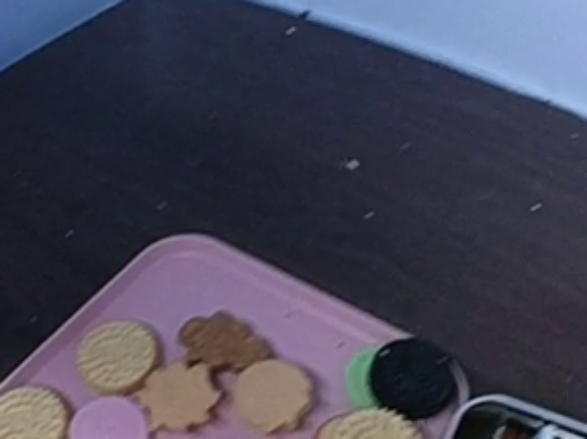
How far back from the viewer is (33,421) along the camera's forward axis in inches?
13.41

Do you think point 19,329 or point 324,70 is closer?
point 19,329

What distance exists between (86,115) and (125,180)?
10.3cm

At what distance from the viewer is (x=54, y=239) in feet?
1.509

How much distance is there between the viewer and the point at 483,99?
0.579 metres

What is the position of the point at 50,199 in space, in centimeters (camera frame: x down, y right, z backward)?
(-1.6, -17.9, -49.0)

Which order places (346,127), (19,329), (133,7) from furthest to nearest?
(133,7) → (346,127) → (19,329)

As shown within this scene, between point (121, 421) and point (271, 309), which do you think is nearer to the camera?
point (121, 421)

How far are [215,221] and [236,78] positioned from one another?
0.182 m

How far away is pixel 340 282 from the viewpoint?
42.9 cm

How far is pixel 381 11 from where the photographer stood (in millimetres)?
665

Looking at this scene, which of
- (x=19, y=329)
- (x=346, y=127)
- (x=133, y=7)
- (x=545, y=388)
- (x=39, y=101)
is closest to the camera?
(x=545, y=388)

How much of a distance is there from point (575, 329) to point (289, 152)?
0.808 feet

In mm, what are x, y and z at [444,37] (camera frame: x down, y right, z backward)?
(-174, 145, -638)

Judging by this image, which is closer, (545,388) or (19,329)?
(545,388)

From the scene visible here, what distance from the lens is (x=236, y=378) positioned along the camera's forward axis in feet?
1.220

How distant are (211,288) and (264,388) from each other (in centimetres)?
9.0

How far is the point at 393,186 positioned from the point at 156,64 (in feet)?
0.873

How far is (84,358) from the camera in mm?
374

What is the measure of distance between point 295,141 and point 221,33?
0.638 ft

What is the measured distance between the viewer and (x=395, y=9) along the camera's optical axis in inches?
25.75

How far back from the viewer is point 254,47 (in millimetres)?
640

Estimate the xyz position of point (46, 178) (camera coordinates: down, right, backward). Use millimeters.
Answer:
(-33, -188, -507)
